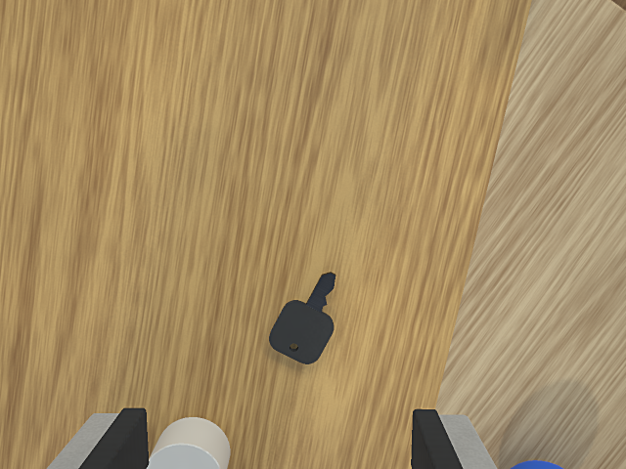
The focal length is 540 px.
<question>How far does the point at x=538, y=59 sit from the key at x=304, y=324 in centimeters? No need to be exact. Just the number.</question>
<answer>16</answer>
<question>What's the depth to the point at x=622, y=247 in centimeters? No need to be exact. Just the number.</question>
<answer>25</answer>
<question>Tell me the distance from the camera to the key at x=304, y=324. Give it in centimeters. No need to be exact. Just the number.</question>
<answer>25</answer>
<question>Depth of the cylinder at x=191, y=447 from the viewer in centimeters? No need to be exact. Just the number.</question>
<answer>24</answer>
